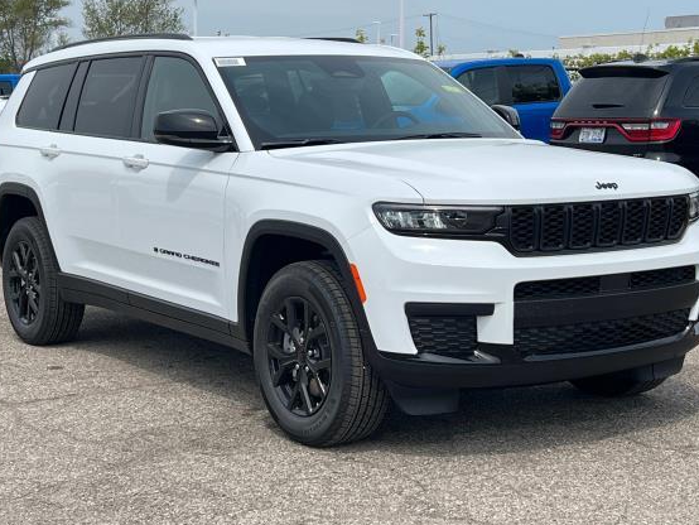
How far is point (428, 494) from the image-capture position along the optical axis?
481 cm

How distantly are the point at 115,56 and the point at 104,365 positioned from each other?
178 cm

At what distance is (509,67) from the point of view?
1610 centimetres

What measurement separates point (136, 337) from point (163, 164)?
6.90ft

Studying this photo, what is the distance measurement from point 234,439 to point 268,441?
156 mm

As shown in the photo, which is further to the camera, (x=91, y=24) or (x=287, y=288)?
(x=91, y=24)

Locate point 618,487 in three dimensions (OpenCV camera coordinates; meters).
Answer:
(1.04, 0.87, 4.85)

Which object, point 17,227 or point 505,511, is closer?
point 505,511

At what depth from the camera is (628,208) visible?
209 inches

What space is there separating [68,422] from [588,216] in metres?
2.64

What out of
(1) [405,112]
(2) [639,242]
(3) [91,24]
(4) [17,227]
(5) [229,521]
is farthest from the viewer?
(3) [91,24]

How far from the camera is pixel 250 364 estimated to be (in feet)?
24.0

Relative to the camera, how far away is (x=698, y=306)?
558cm

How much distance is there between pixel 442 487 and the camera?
16.0 ft

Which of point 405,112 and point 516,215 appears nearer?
point 516,215

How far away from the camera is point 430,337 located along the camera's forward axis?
4.99 m

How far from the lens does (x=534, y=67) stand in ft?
53.7

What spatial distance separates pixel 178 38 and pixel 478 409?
253cm

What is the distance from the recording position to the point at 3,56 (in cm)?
6717

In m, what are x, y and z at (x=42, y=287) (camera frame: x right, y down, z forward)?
(-1.87, 0.15, 7.66)

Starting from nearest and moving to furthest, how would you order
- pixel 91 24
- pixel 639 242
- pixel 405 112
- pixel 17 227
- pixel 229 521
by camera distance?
pixel 229 521 → pixel 639 242 → pixel 405 112 → pixel 17 227 → pixel 91 24

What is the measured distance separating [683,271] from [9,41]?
65564 mm

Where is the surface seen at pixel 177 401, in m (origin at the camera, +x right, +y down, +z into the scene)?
(-0.87, 0.70, 6.36)
